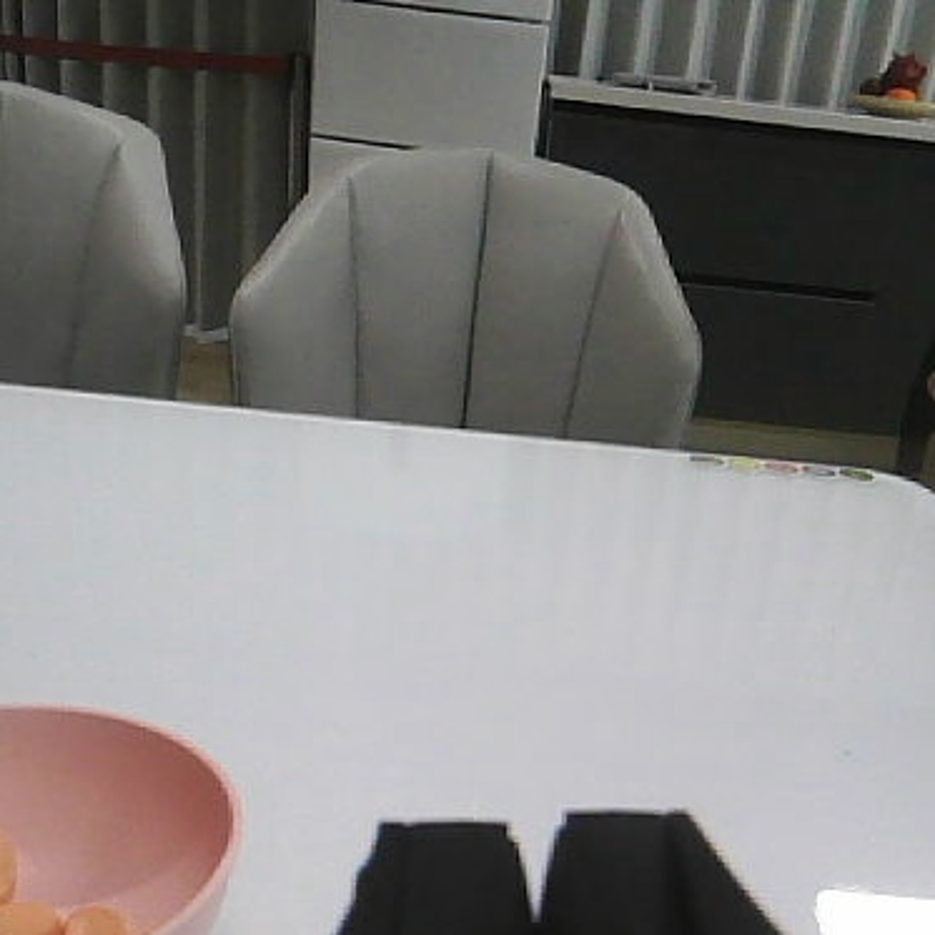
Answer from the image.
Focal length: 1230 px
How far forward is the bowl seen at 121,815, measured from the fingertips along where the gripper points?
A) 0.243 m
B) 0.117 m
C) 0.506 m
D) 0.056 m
A)
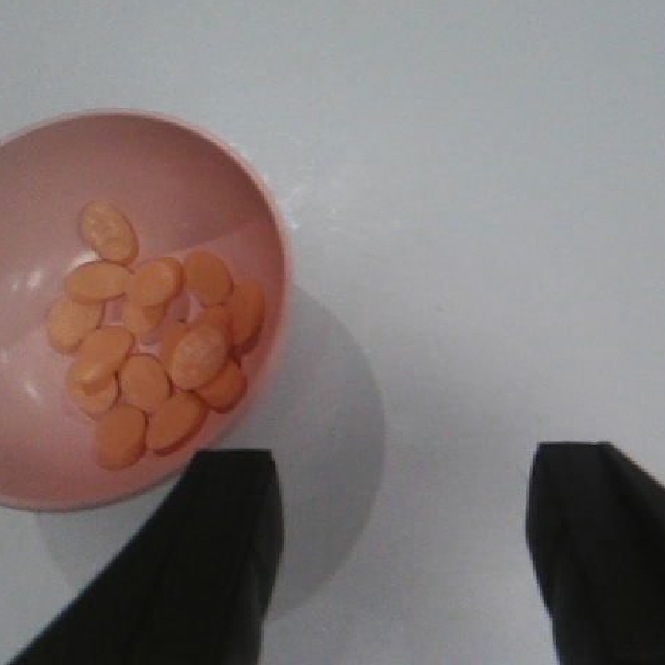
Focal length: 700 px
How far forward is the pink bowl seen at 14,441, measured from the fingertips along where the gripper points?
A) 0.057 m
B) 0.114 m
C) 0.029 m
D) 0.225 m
B)
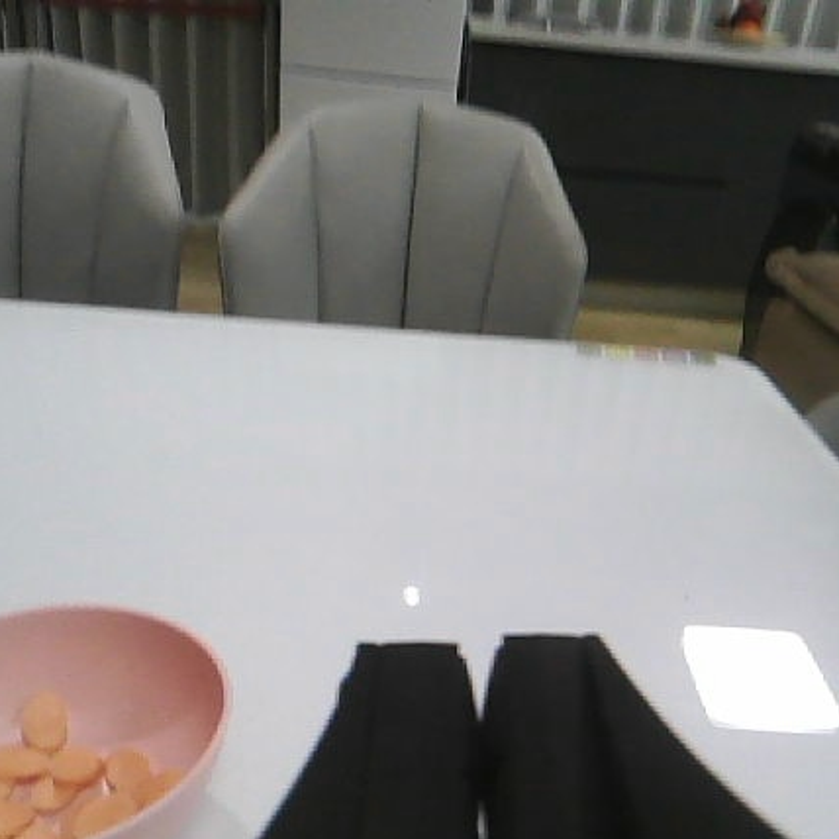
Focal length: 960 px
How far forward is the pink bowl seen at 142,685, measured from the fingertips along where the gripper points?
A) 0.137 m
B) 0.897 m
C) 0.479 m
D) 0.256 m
D)
